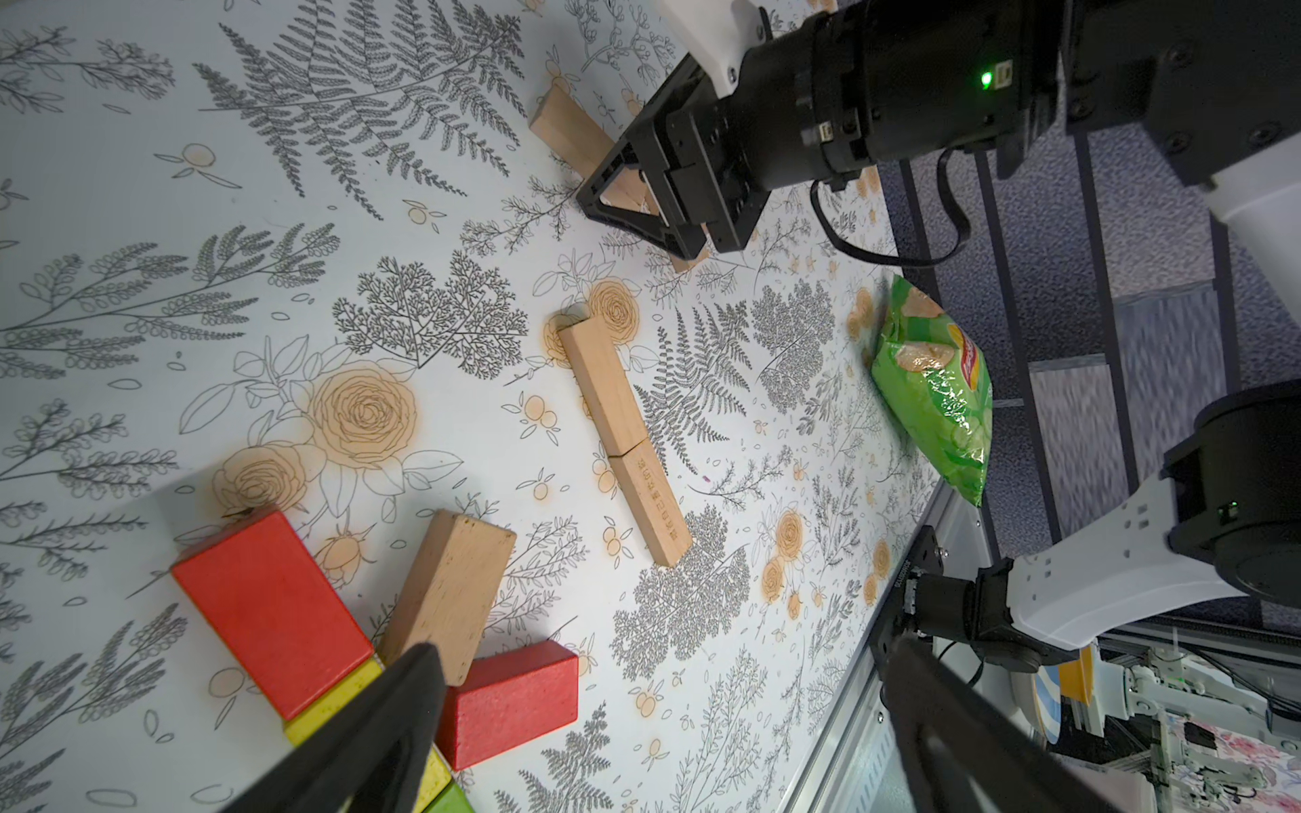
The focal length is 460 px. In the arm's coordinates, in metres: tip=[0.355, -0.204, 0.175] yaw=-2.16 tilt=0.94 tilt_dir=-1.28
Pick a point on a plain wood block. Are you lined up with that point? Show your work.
Plain wood block: at (454, 580)
Spot straight below the gripper: (456, 585)
Gap right in the image ≈ -0.001 m
Gap up in the image ≈ 0.002 m
Image right, in the arm's axes = (cos(yaw), sin(yaw)) = (cos(-2.16), sin(-2.16)) = (-0.556, -0.831)
Image up, in the arm's axes = (-sin(yaw), cos(yaw)) = (0.831, -0.556)
Move = gap right * image right + gap up * image up = -0.001 * (-0.556, -0.831) + 0.002 * (0.831, -0.556) = (0.002, 0.000) m
Goal = tip + move = (0.355, -0.204) + (0.002, 0.000) = (0.357, -0.204) m
Length of the move = sqrt(0.002^2 + 0.000^2) = 0.002 m
Lined up (within 0.02 m)? 0.002 < 0.02, so yes
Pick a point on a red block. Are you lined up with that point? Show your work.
Red block: at (255, 582)
Spot straight below the gripper: (456, 585)
Gap right in the image ≈ -0.064 m
Gap up in the image ≈ 0.007 m
Image right, in the arm's axes = (cos(yaw), sin(yaw)) = (cos(-2.16), sin(-2.16)) = (-0.556, -0.831)
Image up, in the arm's axes = (-sin(yaw), cos(yaw)) = (0.831, -0.556)
Move = gap right * image right + gap up * image up = -0.064 * (-0.556, -0.831) + 0.007 * (0.831, -0.556) = (0.041, 0.049) m
Goal = tip + move = (0.355, -0.204) + (0.041, 0.049) = (0.396, -0.155) m
Length of the move = sqrt(0.041^2 + 0.049^2) = 0.064 m
Lined up (within 0.02 m)? 0.064 >= 0.02, so no
